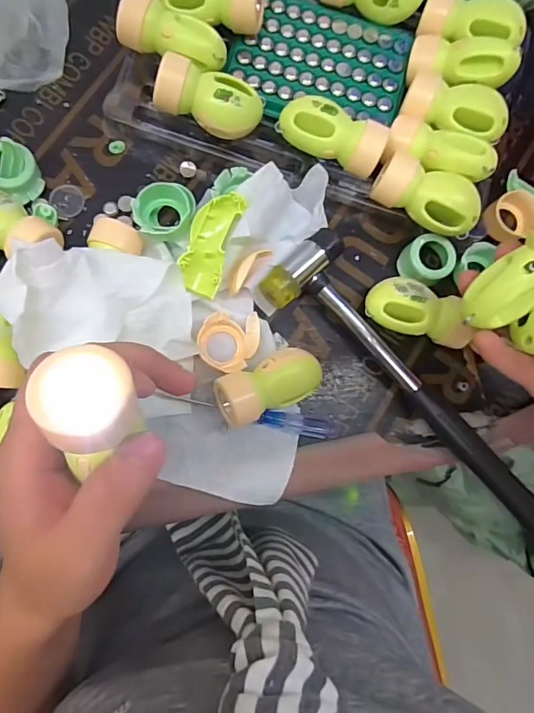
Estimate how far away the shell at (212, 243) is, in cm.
28.3
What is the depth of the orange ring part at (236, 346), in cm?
29.1
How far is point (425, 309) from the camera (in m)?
0.282
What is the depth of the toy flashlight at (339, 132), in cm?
28.9
